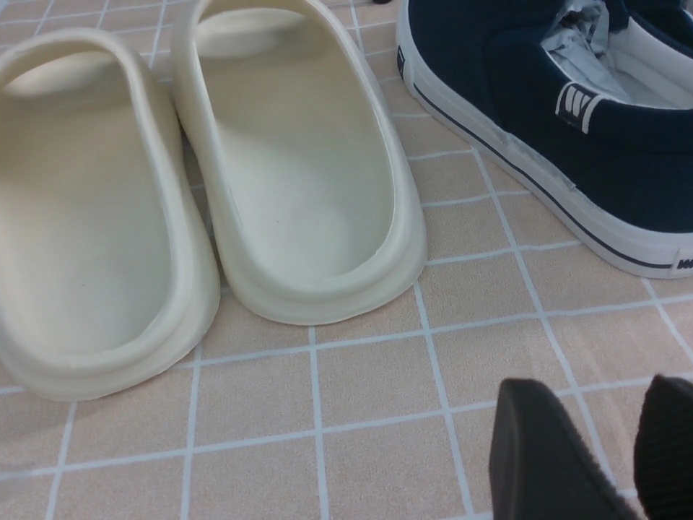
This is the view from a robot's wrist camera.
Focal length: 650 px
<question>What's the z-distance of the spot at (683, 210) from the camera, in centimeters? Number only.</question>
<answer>29.6</answer>
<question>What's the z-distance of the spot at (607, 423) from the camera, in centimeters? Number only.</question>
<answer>28.1</answer>
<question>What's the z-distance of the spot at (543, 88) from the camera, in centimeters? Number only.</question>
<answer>31.5</answer>
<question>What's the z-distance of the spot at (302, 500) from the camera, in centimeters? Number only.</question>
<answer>26.8</answer>
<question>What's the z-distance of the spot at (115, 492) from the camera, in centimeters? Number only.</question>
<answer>27.8</answer>
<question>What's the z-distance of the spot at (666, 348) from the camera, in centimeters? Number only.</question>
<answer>30.2</answer>
